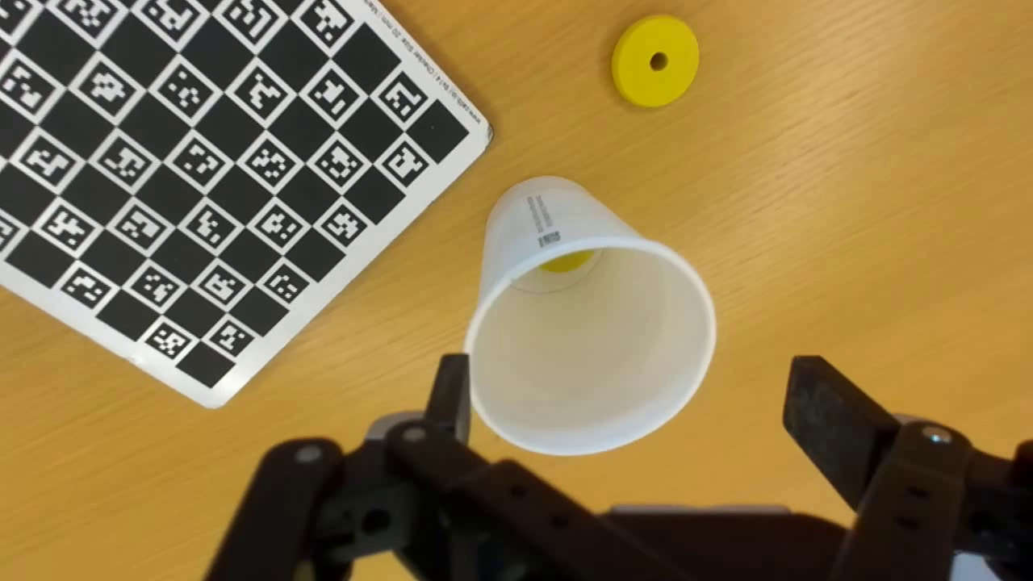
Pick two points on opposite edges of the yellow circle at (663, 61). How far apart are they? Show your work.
True span ≈ 3.7 cm
Edges: (612, 61), (698, 61)
Span in pixels = 698 − 612 = 86 px
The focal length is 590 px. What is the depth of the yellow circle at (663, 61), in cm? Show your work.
Distance = focal length × true span ÷ span in pixels = 590 × 3.7 ÷ 86 = 25.4 cm
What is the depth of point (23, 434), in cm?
31.9
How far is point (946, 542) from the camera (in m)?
0.08
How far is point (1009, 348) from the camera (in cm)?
37.1
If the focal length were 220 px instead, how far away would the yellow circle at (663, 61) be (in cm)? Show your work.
Distance = focal length × true span ÷ span in pixels = 220 × 3.7 ÷ 86 = 9.5 cm
